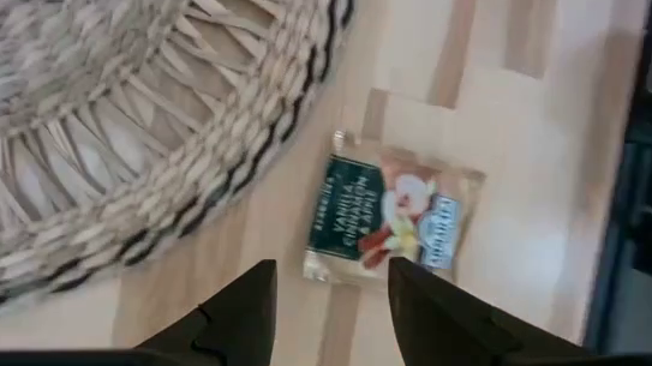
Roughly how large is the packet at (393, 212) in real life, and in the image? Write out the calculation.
Physical size: about 6.4 cm
Opposite edges: (375, 282), (410, 152)
Size in the image = sqrt((410 - 375)^2 + (282 - 152)^2) = 135 px
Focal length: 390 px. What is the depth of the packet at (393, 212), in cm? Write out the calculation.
Depth = focal length * physical size / size in the image = 390 * 6.4 / 135 = 18.5 cm
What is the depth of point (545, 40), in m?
0.198
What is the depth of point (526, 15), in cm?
19.5
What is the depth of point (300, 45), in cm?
16.8
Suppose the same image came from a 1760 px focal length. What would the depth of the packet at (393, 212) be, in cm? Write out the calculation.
Depth = focal length * physical size / size in the image = 1760 * 6.4 / 135 = 83.4 cm
